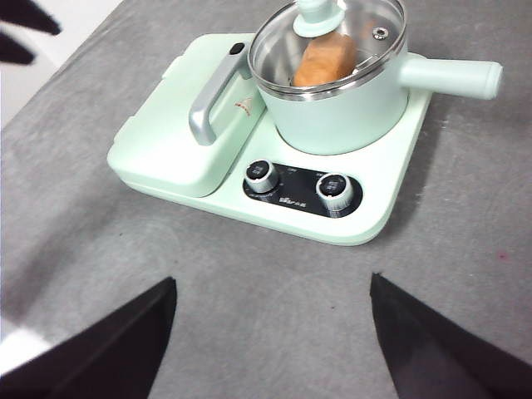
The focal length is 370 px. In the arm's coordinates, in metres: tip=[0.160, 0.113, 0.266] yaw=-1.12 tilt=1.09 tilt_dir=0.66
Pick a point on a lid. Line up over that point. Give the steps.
Lid: pixel (376, 22)
Spot straight below the gripper: below the image
Error right in the image: about 0.068 m
Error up in the image: about 0.301 m
Image right, in the arm's axes = (cos(yaw), sin(yaw)) = (cos(-1.12), sin(-1.12)) = (0.436, -0.900)
Image up, in the arm's axes = (-sin(yaw), cos(yaw)) = (0.900, 0.436)
Move = error right * image right + error up * image up = 0.068 * (0.436, -0.900) + 0.301 * (0.900, 0.436) = (0.301, 0.070) m
New position = tip + move = (0.160, 0.113) + (0.301, 0.070) = (0.461, 0.183) m
Distance to move = sqrt(0.301^2 + 0.070^2) = 0.309 m
Already lined up (within 0.02 m)? 0.309 >= 0.02, so no
